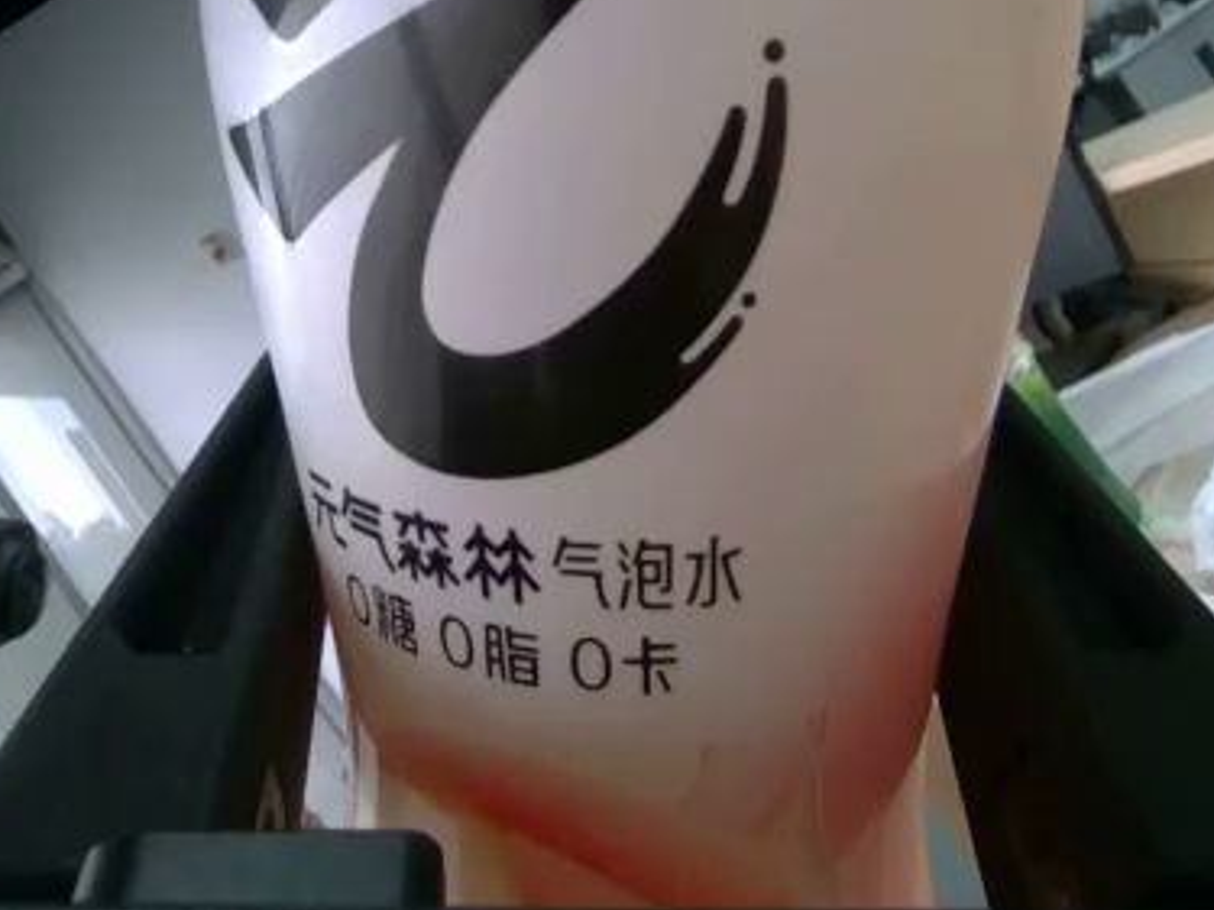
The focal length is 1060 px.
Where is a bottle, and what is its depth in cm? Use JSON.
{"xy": [616, 241], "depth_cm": 6.4}
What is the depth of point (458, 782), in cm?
9.0
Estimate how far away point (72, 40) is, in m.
3.75
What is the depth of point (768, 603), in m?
0.08
